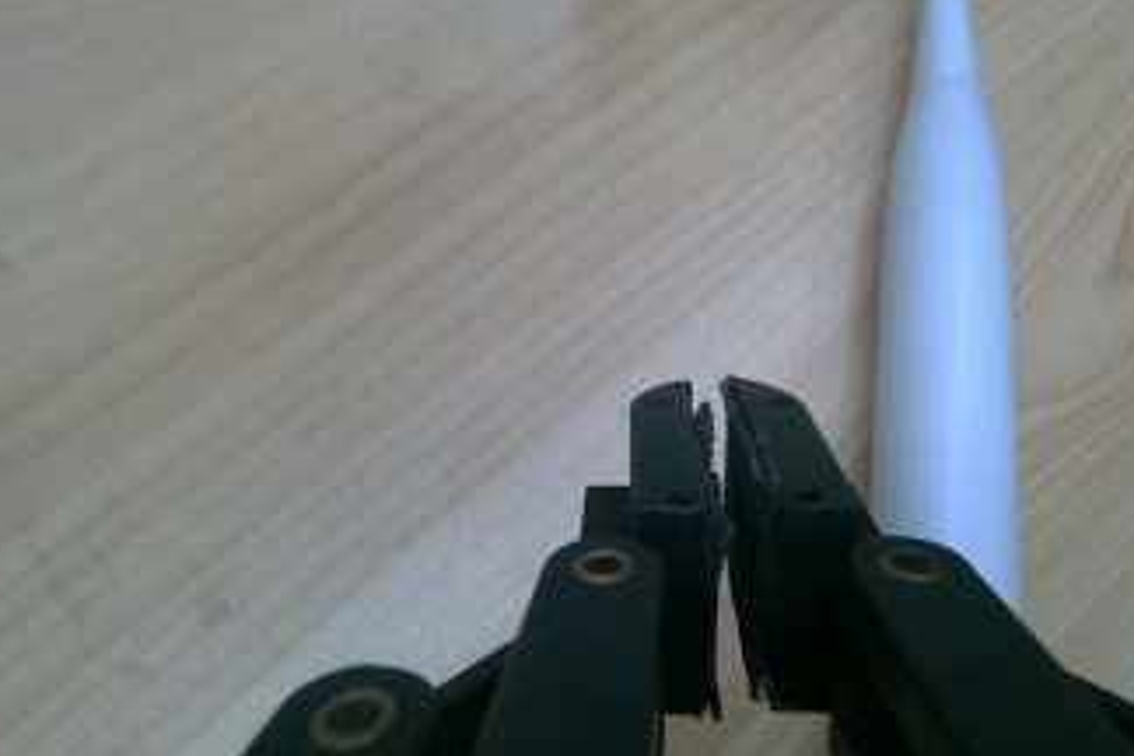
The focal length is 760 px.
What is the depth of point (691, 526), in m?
0.076
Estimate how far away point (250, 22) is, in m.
0.188
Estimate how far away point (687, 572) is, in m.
0.077
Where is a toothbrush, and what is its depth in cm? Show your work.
Location: (946, 498)
Endpoints: (881, 297), (1011, 294)
Apparent size = sqrt((1011 - 881)^2 + (297 - 294)^2) = 130 px
True size ≈ 2.4 cm
Distance = focal length * true size / apparent size = 760 * 2.4 / 130 = 14.0 cm
